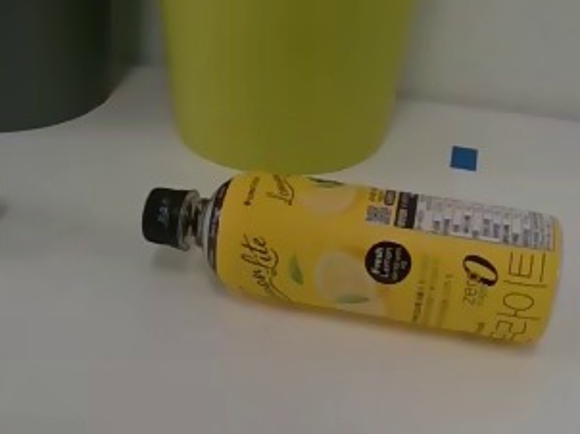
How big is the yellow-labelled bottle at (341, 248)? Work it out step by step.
Real span ≈ 20.1 cm
Edges: (145, 218), (555, 282)
Span in pixels = √((555 - 145)² + (282 - 218)²) = 415 px
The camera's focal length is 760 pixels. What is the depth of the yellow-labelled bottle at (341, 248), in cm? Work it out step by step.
Distance from the camera = focal length × real span / span in pixels = 760 × 20.1 / 415 = 36.8 cm
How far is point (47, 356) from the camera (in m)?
0.349
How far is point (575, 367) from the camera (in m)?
0.367
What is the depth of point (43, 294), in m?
0.388
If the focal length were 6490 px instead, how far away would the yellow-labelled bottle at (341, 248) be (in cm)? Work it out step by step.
Distance from the camera = focal length × real span / span in pixels = 6490 × 20.1 / 415 = 314.3 cm
